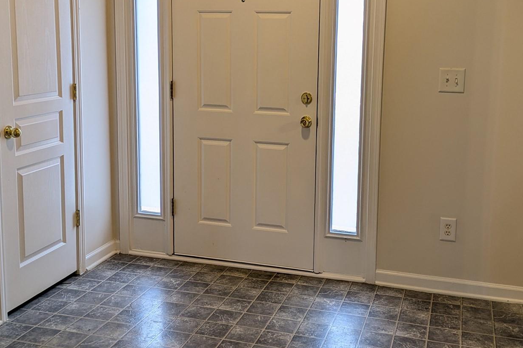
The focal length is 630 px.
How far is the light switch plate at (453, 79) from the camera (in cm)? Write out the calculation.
Endpoints: (439, 81), (465, 81)
Actual size: about 14.1 cm
Size in pixels = 465 - 439 = 26 px
Depth = focal length * actual size / size in pixels = 630 * 14.1 / 26 = 341.7 cm
